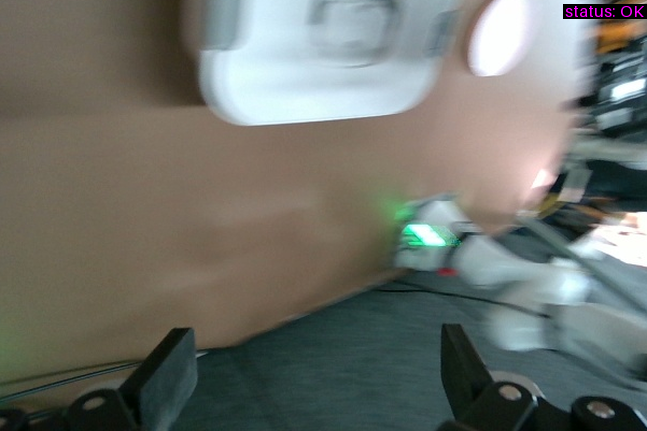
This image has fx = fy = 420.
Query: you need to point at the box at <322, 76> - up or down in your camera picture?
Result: up
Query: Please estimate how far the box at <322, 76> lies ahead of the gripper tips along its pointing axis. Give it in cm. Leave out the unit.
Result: 35.0
